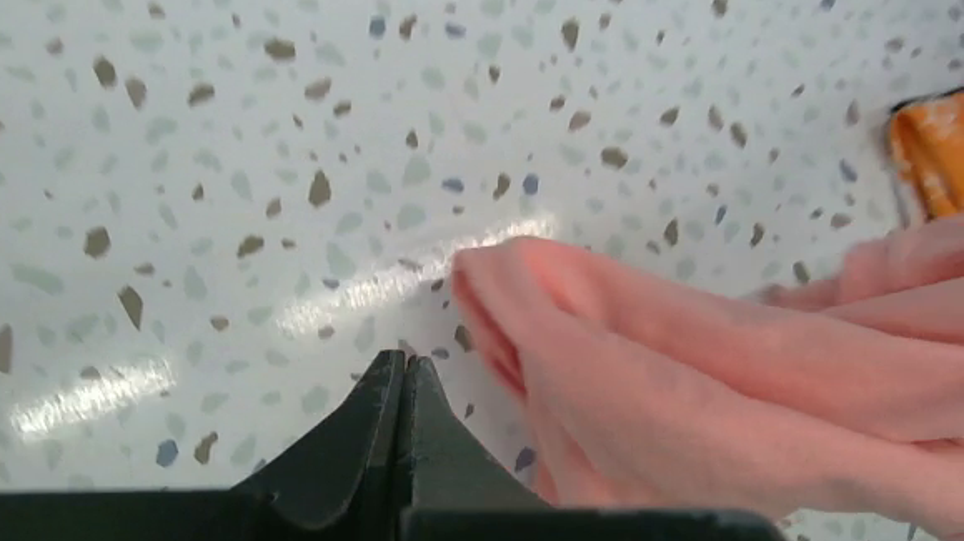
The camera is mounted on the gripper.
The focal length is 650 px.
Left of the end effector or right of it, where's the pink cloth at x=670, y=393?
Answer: Right, that's it.
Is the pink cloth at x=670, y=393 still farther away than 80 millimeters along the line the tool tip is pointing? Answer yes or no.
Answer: No.
